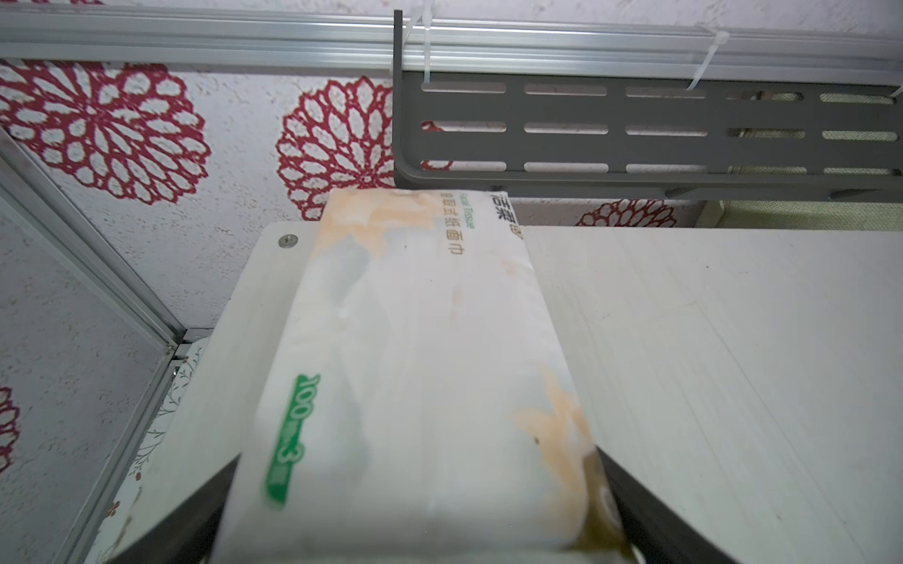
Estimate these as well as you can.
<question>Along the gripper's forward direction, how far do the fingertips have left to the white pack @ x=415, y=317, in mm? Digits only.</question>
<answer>16</answer>
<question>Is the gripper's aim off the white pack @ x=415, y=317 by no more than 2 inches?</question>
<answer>Yes</answer>
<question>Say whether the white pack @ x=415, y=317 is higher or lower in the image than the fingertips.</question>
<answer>Higher</answer>
